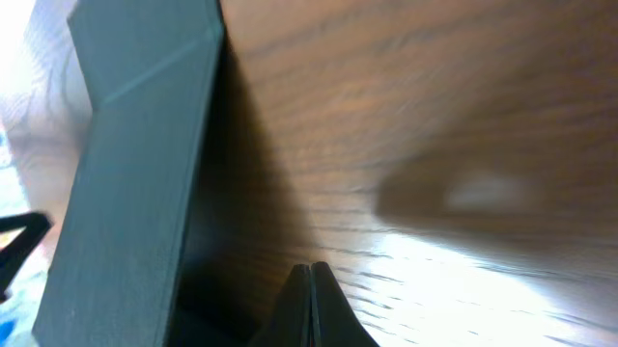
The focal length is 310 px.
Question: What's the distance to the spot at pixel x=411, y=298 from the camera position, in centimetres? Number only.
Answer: 10.6

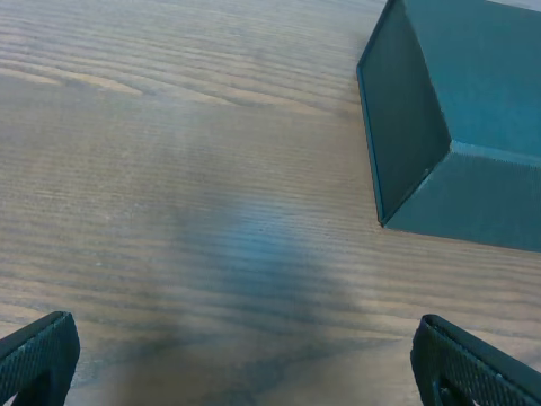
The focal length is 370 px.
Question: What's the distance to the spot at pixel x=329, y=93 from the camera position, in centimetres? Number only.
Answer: 33.2

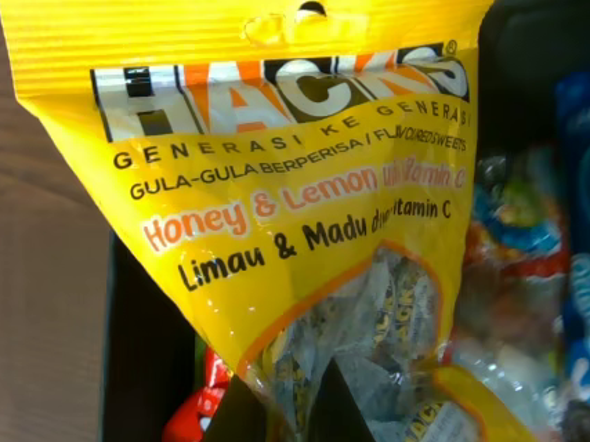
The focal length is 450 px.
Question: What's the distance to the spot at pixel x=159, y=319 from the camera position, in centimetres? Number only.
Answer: 17.2

